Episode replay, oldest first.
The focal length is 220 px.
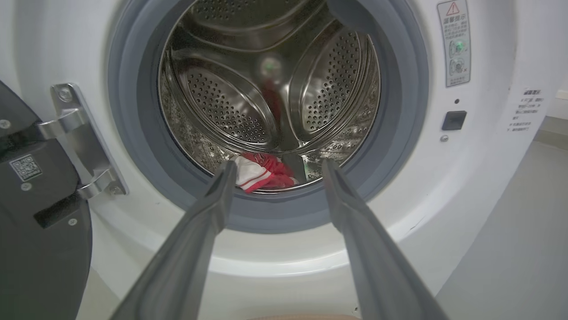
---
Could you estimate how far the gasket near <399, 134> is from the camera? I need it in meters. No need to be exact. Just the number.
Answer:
0.24
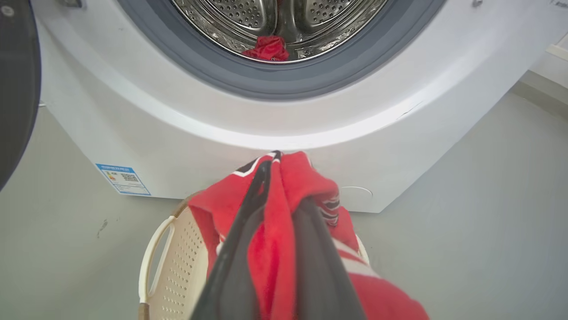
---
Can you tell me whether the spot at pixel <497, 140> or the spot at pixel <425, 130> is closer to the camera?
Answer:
spot at pixel <425, 130>
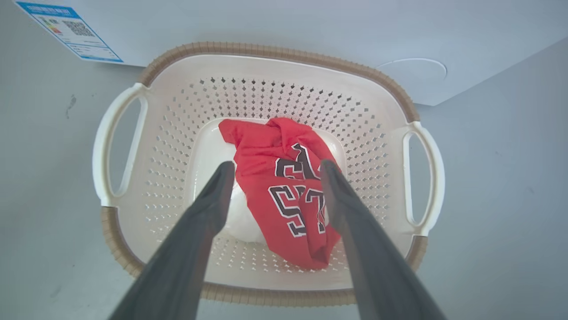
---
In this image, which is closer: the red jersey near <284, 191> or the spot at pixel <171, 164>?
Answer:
red jersey near <284, 191>
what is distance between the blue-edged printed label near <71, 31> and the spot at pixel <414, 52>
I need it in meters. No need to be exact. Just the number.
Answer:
0.44
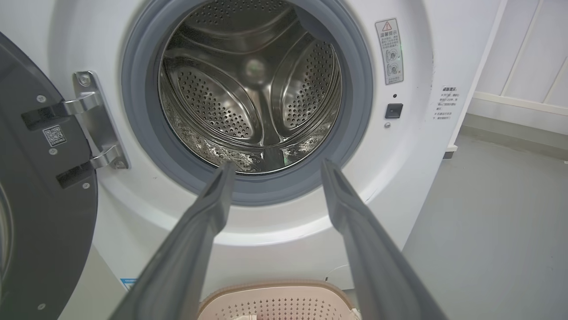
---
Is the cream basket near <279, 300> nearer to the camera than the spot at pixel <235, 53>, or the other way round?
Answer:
cream basket near <279, 300>
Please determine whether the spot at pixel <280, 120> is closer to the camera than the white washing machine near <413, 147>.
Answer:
no
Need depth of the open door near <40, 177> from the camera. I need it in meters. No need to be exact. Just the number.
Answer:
0.22
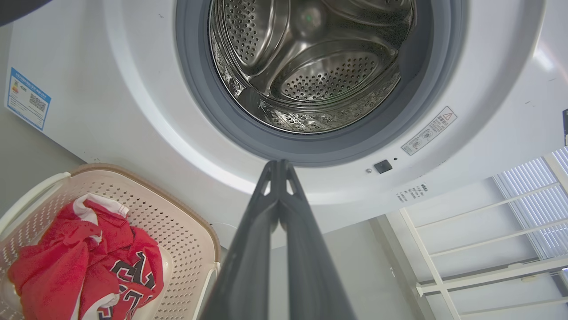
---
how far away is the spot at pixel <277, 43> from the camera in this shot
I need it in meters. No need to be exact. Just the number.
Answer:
0.61
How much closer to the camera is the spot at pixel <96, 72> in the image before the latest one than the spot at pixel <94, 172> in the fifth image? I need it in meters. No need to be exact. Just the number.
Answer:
0.08
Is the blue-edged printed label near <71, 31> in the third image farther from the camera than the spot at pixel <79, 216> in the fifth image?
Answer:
no
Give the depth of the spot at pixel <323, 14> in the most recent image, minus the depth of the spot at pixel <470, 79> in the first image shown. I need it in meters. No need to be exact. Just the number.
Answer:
0.34
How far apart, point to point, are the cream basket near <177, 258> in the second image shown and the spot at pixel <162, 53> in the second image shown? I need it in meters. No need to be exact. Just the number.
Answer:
0.31
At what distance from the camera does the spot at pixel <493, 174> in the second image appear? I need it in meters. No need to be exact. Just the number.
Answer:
0.69
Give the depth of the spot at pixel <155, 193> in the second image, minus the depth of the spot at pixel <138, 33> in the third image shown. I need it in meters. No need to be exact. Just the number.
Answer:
0.20
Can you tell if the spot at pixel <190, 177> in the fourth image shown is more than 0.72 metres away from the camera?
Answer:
no
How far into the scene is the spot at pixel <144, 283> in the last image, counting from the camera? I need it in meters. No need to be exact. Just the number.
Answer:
0.38
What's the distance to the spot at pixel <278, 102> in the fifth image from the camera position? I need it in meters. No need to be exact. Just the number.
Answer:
0.71
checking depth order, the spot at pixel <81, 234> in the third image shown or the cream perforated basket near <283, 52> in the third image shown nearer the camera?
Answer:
cream perforated basket near <283, 52> in the third image shown
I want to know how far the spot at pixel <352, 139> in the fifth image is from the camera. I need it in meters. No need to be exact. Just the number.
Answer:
0.35
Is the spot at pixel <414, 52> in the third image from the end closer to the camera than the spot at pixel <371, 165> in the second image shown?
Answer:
yes
